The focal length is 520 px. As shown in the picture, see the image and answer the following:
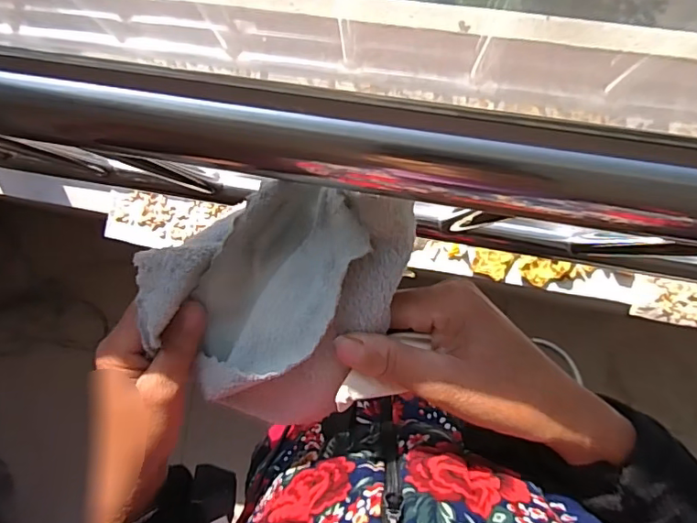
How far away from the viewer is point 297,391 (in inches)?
11.40

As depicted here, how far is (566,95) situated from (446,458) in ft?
1.795

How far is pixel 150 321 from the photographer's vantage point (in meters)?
0.280

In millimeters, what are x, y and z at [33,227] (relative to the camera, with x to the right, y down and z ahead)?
(-856, -92, 1358)

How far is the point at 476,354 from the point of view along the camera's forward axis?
0.253 meters

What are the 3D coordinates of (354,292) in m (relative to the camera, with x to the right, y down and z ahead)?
(0.003, 0.016, 0.254)

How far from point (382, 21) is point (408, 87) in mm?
87

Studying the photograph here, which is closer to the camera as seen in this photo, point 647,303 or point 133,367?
point 133,367

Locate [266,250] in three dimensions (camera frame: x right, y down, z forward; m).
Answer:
(-0.047, -0.006, 0.296)

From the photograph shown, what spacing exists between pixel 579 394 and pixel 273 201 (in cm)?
18.8

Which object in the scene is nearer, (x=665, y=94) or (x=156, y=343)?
(x=156, y=343)

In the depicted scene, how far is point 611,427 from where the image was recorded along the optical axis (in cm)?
27.2

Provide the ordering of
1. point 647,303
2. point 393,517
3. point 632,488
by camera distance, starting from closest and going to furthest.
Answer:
point 393,517, point 632,488, point 647,303

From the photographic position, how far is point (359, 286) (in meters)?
0.253

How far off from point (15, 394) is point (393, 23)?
1487 mm

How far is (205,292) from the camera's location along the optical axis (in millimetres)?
301

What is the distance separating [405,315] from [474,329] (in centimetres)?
3.5

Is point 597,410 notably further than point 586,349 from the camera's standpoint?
No

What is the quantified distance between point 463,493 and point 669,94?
63.3cm

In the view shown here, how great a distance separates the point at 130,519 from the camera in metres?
0.302

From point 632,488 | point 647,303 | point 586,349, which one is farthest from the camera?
point 586,349

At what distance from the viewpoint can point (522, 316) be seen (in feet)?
4.398

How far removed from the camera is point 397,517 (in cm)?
23.5
